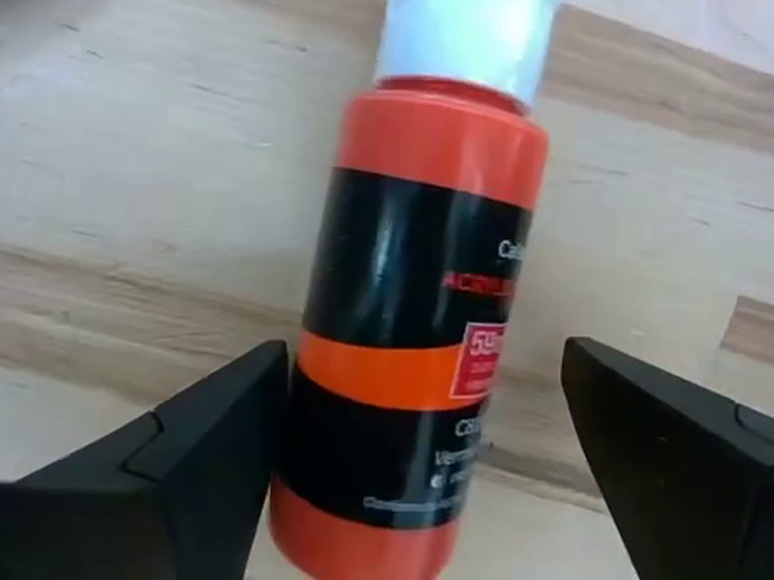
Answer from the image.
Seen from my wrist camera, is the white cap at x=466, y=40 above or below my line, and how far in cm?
6.0 cm up

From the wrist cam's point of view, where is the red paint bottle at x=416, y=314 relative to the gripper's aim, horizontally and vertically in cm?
0.7 cm to the left, then 2.2 cm up

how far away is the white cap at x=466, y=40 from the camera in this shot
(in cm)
8.2 cm

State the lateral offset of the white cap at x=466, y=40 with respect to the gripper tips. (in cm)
0.1 cm to the right

